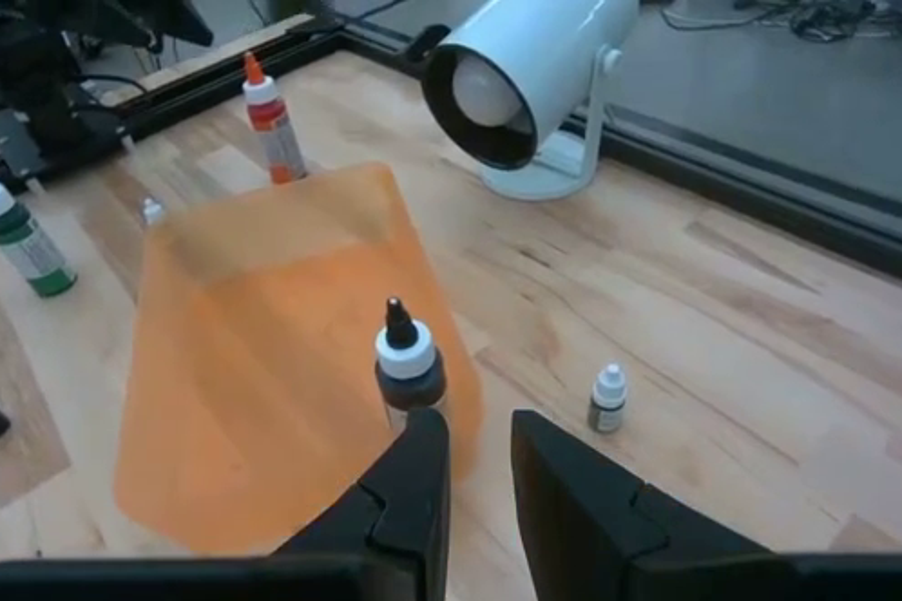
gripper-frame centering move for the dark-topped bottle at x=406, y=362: 2.0 cm to the left, then 5.5 cm down
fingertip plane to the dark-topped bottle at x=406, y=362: 16.0 cm
